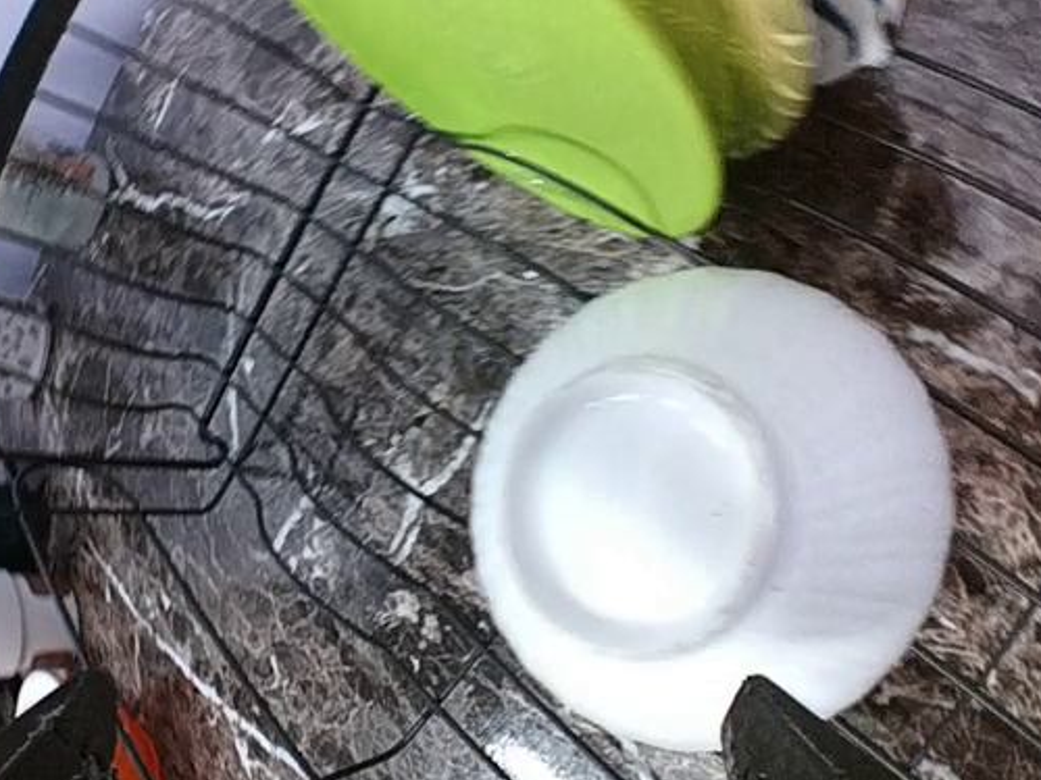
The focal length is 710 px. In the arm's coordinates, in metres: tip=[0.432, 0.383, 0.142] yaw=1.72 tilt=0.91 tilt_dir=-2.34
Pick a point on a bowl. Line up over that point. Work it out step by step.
Bowl: at (715, 494)
Where the gripper would land: (576, 670)
Gap right in the image ≈ 0.032 m
Gap up in the image ≈ 0.034 m
Image right, in the arm's axes = (cos(yaw), sin(yaw)) = (cos(1.72), sin(1.72)) = (-0.149, 0.989)
Image up, in the arm's axes = (-sin(yaw), cos(yaw)) = (-0.989, -0.149)
Move = gap right * image right + gap up * image up = 0.032 * (-0.149, 0.989) + 0.034 * (-0.989, -0.149) = (-0.038, 0.027) m
New position = tip + move = (0.432, 0.383) + (-0.038, 0.027) = (0.394, 0.410) m
Distance to move = sqrt((-0.038)^2 + 0.027^2) = 0.047 m
Lined up before moving (within 0.02 m)? 0.047 >= 0.02, so no
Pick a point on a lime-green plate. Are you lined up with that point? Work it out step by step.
Lime-green plate: at (465, 1)
Where the gripper would land: (576, 670)
Gap right in the image ≈ -0.010 m
Gap up in the image ≈ 0.153 m
Image right, in the arm's axes = (cos(yaw), sin(yaw)) = (cos(1.72), sin(1.72)) = (-0.149, 0.989)
Image up, in the arm's axes = (-sin(yaw), cos(yaw)) = (-0.989, -0.149)
Move = gap right * image right + gap up * image up = -0.010 * (-0.149, 0.989) + 0.153 * (-0.989, -0.149) = (-0.150, -0.033) m
New position = tip + move = (0.432, 0.383) + (-0.150, -0.033) = (0.282, 0.350) m
Distance to move = sqrt((-0.150)^2 + (-0.033)^2) = 0.154 m
Lined up (within 0.02 m)? 0.154 >= 0.02, so no
